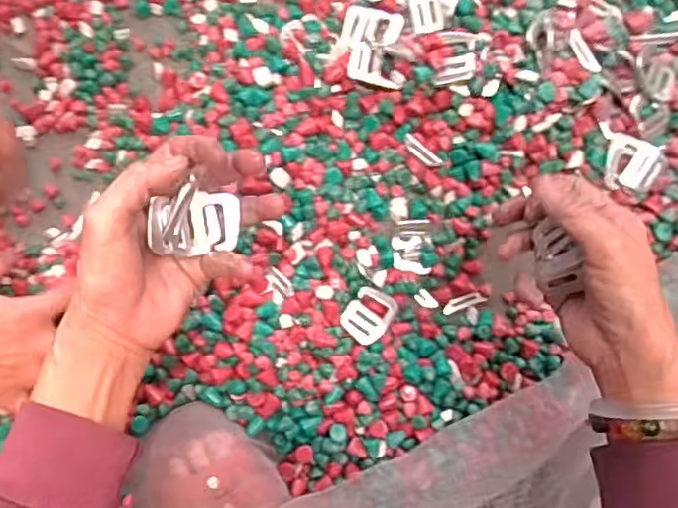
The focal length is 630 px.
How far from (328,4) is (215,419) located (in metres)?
0.357

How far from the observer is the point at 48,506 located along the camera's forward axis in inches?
11.92

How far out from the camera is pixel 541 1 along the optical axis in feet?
1.602

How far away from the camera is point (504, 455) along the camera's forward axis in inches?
19.72

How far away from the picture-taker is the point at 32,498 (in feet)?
0.986

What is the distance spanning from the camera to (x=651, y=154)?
1.658 feet

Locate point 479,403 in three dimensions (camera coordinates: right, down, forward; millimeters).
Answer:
(112, 121, 511)

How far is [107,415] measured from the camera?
0.333m

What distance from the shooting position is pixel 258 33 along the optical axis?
526 millimetres

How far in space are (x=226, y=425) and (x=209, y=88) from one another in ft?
0.899

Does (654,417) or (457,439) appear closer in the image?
(654,417)

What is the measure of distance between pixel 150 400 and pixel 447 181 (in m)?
0.296

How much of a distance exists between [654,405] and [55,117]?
485mm

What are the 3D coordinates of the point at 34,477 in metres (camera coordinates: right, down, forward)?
(-0.154, 0.113, 0.304)

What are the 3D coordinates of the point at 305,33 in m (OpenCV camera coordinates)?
(-0.028, -0.183, 0.530)

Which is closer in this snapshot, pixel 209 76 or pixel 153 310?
pixel 153 310

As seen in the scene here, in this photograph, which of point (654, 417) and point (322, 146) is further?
point (322, 146)

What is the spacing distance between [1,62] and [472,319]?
452 millimetres

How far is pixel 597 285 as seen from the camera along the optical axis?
355 millimetres

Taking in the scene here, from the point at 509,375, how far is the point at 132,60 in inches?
16.03

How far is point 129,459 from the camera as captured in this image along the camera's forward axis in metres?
0.337
